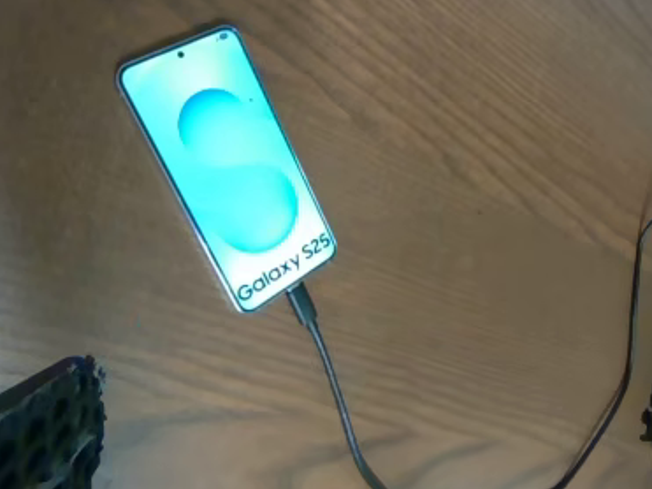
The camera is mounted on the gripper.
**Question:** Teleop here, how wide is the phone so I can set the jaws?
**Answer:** 67 millimeters.

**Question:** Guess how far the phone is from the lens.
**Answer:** 296 millimeters.

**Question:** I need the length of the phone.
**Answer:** 144 millimeters.

